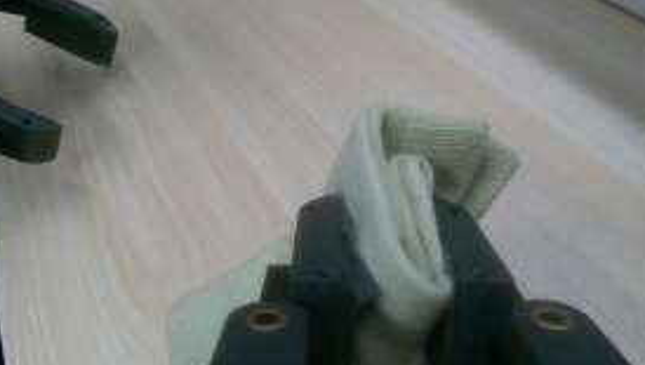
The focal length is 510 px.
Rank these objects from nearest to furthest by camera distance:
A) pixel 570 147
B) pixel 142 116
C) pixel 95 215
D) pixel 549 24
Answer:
pixel 570 147 < pixel 549 24 < pixel 95 215 < pixel 142 116

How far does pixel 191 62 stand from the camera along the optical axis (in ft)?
0.79

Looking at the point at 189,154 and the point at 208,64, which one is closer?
the point at 189,154

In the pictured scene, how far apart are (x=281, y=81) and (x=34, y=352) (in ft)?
0.45

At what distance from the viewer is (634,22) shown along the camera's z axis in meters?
0.17

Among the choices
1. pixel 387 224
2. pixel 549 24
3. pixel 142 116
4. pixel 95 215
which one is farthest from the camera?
pixel 142 116

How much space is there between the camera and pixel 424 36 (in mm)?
198

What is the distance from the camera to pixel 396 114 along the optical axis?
96 mm

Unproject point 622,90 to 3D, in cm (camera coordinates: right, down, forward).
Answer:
(9.2, -2.8, 15.6)

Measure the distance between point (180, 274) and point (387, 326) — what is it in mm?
113

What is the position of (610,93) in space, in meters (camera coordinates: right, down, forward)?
(0.089, -0.028, 0.157)

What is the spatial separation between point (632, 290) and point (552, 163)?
0.141ft

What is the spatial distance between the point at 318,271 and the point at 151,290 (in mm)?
120

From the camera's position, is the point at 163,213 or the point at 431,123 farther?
the point at 163,213

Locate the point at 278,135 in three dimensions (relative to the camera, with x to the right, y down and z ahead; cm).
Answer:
(-1.6, -1.8, 19.6)

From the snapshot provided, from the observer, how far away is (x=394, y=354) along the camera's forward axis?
0.269 ft

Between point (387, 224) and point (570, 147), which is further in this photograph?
point (570, 147)

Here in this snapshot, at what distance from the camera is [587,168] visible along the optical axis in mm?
146

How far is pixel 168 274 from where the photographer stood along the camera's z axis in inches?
6.97

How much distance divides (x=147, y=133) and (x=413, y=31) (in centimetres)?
11.9

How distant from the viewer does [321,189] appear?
17.5 cm

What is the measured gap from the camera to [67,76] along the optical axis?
0.27m
